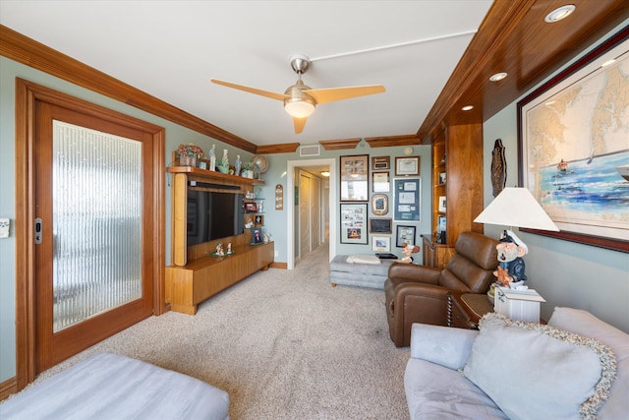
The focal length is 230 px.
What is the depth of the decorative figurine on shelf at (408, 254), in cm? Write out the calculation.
Endpoints: (412, 244), (405, 263)
Actual span: about 26.9 cm
Span in pixels = sqrt((412 - 405)^2 + (263 - 244)^2) = 20 px
Distance from the camera = focal length * actual span / span in pixels = 230 * 26.9 / 20 = 309.4 cm
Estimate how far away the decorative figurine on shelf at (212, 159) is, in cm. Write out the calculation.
Endpoints: (212, 144), (212, 171)
Actual span: about 36.7 cm
Span in pixels = 171 - 144 = 27 px
Distance from the camera = focal length * actual span / span in pixels = 230 * 36.7 / 27 = 312.6 cm
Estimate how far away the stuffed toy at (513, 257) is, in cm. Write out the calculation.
Endpoints: (511, 230), (508, 285)
Actual span: about 34.2 cm
Span in pixels = sqrt((511 - 508)^2 + (285 - 230)^2) = 55 px
Distance from the camera = focal length * actual span / span in pixels = 230 * 34.2 / 55 = 143.0 cm
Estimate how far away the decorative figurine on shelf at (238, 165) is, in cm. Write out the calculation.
Endpoints: (239, 154), (237, 176)
Actual span: about 35.1 cm
Span in pixels = sqrt((239 - 237)^2 + (176 - 154)^2) = 22 px
Distance from the camera = focal length * actual span / span in pixels = 230 * 35.1 / 22 = 367.0 cm
